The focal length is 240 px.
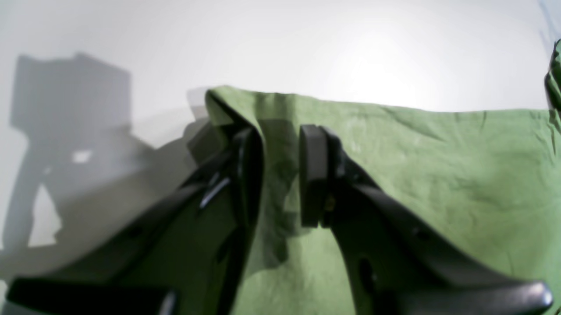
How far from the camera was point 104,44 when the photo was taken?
113 millimetres

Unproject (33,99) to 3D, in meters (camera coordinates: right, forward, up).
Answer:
(-0.109, 0.100, 0.026)

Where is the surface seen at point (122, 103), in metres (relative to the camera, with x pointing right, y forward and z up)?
(-0.077, 0.113, 0.027)

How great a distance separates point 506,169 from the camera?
0.698 feet

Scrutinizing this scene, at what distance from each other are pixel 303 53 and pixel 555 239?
322mm

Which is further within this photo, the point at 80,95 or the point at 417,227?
the point at 80,95

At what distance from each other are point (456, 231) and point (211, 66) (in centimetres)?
20.3

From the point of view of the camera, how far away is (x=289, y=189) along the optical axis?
131mm

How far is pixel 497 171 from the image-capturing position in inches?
8.11

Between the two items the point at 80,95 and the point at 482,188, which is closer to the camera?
the point at 80,95

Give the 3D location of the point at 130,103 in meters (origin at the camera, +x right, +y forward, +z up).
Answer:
(-0.074, 0.114, 0.027)

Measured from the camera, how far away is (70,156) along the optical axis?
4.05 inches

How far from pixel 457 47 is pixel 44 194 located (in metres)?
0.311

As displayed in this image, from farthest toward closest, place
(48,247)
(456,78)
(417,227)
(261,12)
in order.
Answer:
(456,78) > (261,12) > (48,247) > (417,227)

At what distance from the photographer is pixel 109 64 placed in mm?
113

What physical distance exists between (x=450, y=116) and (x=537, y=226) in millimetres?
149

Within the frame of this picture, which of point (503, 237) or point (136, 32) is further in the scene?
point (503, 237)

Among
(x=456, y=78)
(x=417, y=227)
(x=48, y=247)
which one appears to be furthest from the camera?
(x=456, y=78)

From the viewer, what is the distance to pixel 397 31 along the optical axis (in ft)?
0.626

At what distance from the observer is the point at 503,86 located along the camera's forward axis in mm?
241

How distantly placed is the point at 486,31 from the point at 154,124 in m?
0.324

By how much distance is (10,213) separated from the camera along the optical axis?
9.3cm

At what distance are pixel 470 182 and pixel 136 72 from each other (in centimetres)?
24.0
